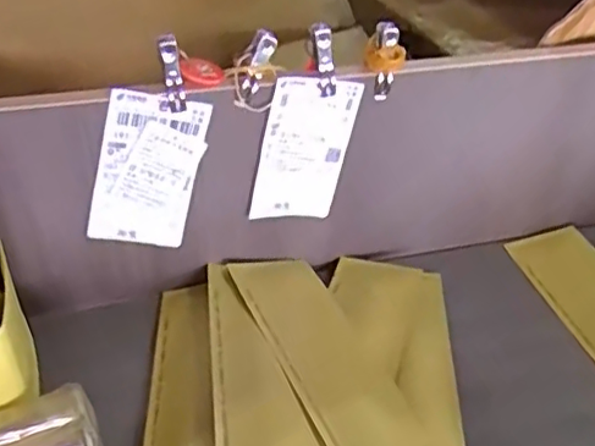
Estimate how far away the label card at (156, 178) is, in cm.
54.2
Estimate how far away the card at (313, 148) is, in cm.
57.1
